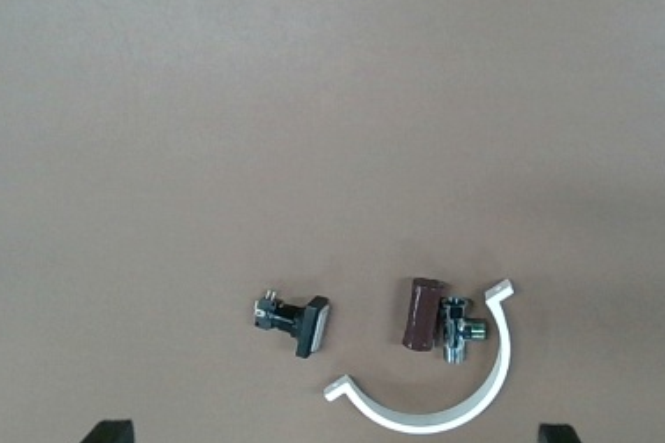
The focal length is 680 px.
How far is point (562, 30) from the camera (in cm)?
58.6
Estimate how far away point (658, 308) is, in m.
0.62
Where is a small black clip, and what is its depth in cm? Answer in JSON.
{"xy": [294, 320], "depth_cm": 62.0}
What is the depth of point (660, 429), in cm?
64.3
